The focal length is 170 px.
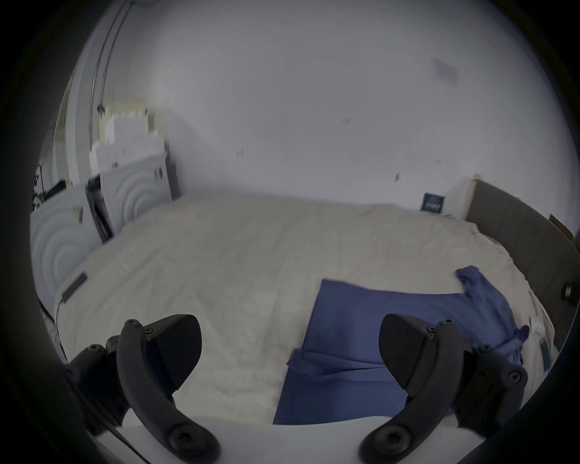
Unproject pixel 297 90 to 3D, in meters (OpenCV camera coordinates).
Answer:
(0.040, -0.793, 0.742)

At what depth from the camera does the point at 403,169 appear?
822 mm

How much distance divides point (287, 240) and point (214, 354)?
1.318 feet

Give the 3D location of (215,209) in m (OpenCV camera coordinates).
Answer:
(-0.378, -0.115, 0.803)

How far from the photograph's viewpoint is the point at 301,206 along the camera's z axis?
84.5 cm

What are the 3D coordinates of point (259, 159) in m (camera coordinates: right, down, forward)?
(-0.195, -0.453, 0.988)

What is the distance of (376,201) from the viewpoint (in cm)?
95.7

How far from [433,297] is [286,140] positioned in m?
0.99

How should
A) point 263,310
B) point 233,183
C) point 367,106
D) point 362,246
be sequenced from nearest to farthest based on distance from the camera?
point 263,310 < point 362,246 < point 367,106 < point 233,183

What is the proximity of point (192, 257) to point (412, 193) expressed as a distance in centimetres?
117.9

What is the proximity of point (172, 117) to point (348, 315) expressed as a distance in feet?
5.28

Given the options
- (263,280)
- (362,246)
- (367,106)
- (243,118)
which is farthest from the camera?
(243,118)

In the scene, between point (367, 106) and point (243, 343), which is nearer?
point (243, 343)

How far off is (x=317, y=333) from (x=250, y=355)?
0.420 ft

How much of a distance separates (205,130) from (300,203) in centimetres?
83.7

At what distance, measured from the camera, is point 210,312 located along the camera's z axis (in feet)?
1.03

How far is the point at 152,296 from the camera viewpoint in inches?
12.77

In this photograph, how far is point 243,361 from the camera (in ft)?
0.76

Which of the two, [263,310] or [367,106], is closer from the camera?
[263,310]

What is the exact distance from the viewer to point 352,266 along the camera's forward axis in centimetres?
44.7

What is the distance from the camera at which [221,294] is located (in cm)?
35.8

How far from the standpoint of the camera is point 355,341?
0.26m

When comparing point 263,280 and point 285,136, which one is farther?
point 285,136
